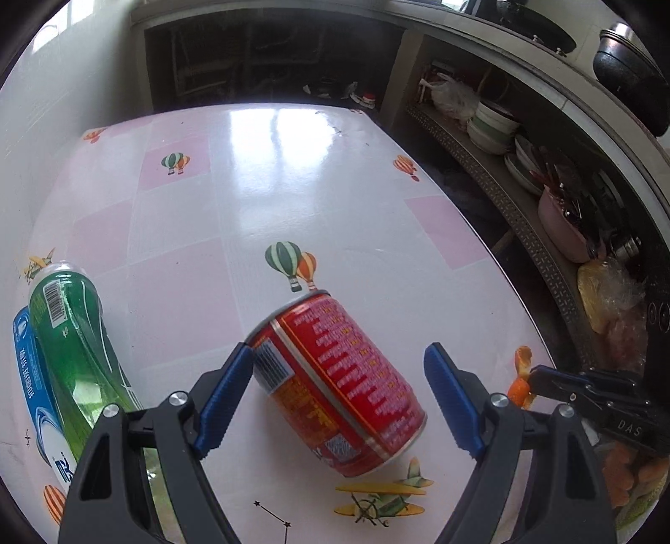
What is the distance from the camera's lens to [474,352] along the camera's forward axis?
189 millimetres

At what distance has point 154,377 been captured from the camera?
0.448 ft

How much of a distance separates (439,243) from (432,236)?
11 millimetres

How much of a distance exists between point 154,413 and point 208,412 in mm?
19

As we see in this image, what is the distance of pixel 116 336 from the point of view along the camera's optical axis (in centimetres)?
14.3

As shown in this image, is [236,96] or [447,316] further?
[236,96]

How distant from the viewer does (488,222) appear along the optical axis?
1.022 m

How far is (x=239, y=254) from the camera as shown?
20.1 centimetres

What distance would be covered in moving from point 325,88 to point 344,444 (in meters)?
1.207

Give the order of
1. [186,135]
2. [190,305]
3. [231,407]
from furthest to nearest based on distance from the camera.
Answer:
[186,135] → [190,305] → [231,407]

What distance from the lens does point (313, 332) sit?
11.1 cm

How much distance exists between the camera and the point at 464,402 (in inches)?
2.85

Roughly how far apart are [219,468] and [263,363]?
0.090 m

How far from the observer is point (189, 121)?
0.308 metres

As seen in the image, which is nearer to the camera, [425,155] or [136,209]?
[136,209]

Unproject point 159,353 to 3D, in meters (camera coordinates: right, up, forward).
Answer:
(-0.125, -0.057, 0.146)

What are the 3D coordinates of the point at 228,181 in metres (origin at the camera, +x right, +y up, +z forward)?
(-0.112, 0.096, 0.245)

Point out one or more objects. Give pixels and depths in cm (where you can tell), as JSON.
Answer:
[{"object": "red drink can", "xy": [336, 386], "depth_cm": 10.0}, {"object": "pink-and-white table", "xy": [293, 187], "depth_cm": 25.4}, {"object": "green plastic bottle", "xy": [78, 335]}]
